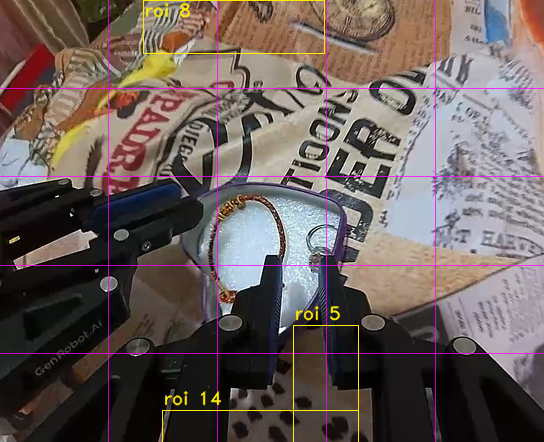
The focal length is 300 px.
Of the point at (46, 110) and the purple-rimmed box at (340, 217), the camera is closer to the purple-rimmed box at (340, 217).
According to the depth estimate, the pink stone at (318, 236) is seventeen centimetres from the camera.
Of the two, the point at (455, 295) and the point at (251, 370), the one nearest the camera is the point at (251, 370).
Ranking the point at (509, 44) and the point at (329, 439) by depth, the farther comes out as the point at (509, 44).
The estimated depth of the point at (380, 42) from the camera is thirty-three centimetres.
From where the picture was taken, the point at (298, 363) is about fifteen centimetres away.
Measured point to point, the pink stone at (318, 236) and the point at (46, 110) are eighty centimetres apart.
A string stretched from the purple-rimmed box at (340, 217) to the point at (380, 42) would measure thirty centimetres.
